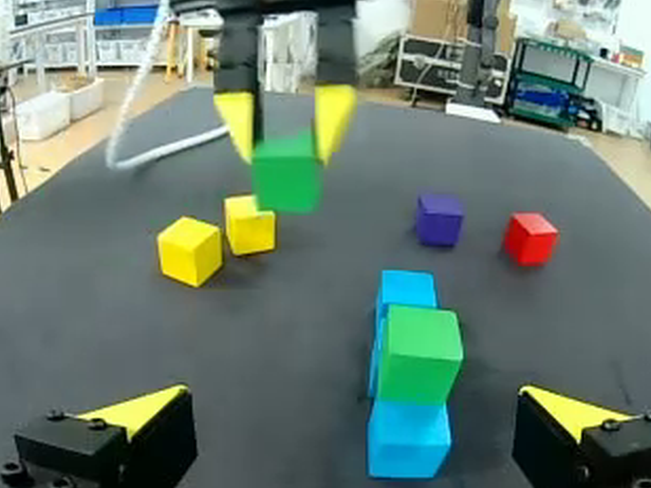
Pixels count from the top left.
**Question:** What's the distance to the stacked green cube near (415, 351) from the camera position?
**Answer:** 16.6 centimetres

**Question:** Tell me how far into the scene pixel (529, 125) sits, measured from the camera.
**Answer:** 364.0 centimetres

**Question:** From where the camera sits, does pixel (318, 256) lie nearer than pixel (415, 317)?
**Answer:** Nope

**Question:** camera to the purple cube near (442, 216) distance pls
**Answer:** 33.0 centimetres

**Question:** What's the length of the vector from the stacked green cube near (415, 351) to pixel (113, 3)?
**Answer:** 522.4 centimetres

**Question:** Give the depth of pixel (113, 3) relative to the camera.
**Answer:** 397.7 centimetres

